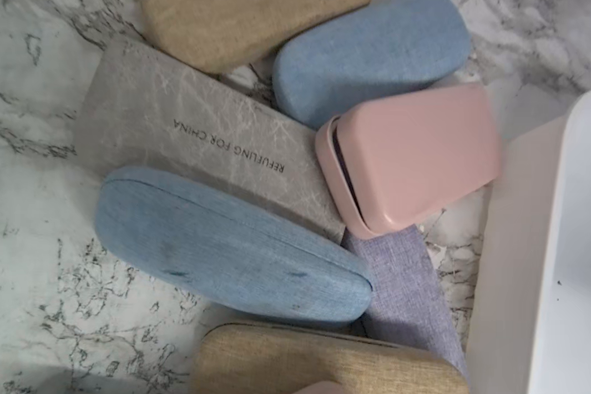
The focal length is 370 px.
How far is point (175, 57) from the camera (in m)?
0.210
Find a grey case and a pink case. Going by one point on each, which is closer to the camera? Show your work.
Grey case: pixel (160, 116), depth ≈ 19.9 cm
Pink case: pixel (419, 142), depth ≈ 22.1 cm
Comparison: 19.9 < 22.1
Closer to the camera: grey case
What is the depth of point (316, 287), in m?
0.198
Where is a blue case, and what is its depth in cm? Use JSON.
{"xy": [400, 43], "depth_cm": 24.6}
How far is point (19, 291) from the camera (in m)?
0.205
